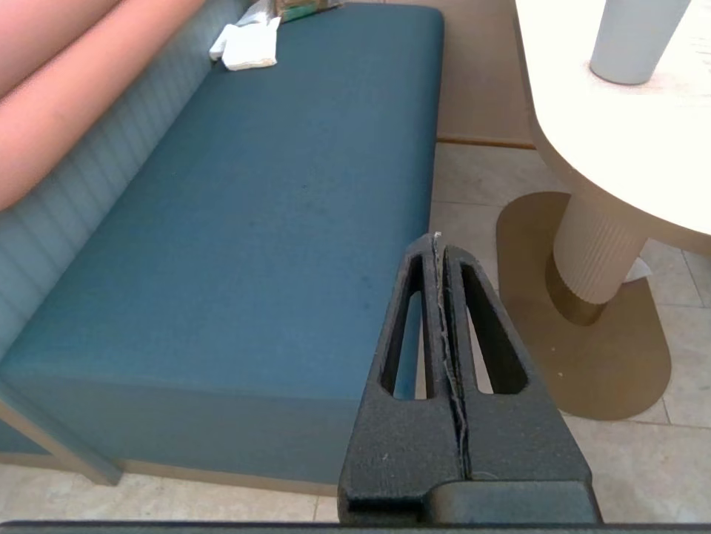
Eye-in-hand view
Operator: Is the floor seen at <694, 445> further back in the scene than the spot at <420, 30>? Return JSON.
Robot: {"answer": false}
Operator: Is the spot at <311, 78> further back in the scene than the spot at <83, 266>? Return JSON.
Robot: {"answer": true}
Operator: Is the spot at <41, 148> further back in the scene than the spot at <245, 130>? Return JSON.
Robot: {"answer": false}
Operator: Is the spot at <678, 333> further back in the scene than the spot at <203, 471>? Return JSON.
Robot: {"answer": true}
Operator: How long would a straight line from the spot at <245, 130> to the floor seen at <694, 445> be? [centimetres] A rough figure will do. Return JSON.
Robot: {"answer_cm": 114}
